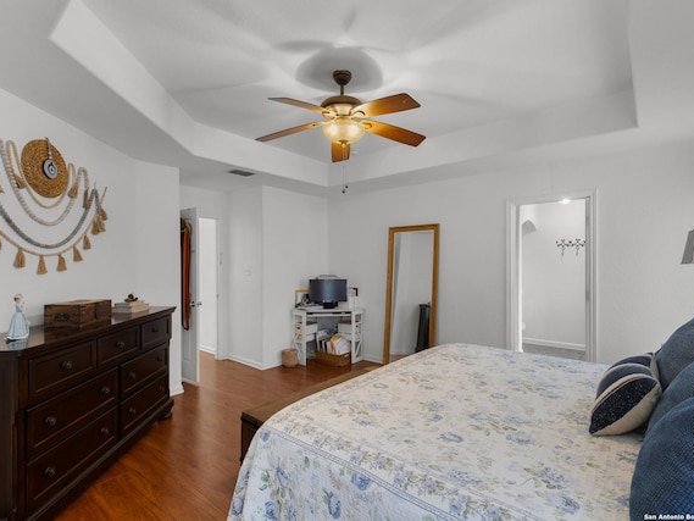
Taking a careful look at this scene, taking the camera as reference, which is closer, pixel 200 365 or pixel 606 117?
pixel 606 117

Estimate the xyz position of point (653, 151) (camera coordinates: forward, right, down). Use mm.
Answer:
(3110, 2644, -936)

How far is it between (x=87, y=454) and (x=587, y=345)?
4018mm

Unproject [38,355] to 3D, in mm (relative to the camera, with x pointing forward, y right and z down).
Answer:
(1890, -1520, 470)

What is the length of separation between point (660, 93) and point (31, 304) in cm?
414

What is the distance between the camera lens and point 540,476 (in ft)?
3.64

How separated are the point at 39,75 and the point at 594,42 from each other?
3.10 m

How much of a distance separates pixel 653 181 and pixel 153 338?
4376 millimetres

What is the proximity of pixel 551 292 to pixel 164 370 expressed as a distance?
4.88m

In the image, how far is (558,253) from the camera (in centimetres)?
505

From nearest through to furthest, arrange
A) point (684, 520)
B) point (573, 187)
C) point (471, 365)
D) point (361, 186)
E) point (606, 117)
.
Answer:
point (684, 520) → point (471, 365) → point (606, 117) → point (573, 187) → point (361, 186)

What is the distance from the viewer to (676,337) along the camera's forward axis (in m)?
1.68

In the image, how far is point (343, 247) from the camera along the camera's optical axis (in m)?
5.39

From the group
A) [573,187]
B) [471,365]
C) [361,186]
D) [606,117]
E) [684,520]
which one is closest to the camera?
[684,520]

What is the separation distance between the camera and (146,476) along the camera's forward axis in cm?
236

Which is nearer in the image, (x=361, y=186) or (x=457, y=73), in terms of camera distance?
(x=457, y=73)

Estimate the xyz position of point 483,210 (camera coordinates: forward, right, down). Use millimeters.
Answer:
(4080, 1526, -556)

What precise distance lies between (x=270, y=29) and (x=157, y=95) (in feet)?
3.70

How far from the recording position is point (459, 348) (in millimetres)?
2741

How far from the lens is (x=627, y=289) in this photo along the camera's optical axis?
3.22 m

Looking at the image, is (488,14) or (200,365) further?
(200,365)

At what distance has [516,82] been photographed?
8.56 ft

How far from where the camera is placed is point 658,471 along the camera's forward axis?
2.78ft
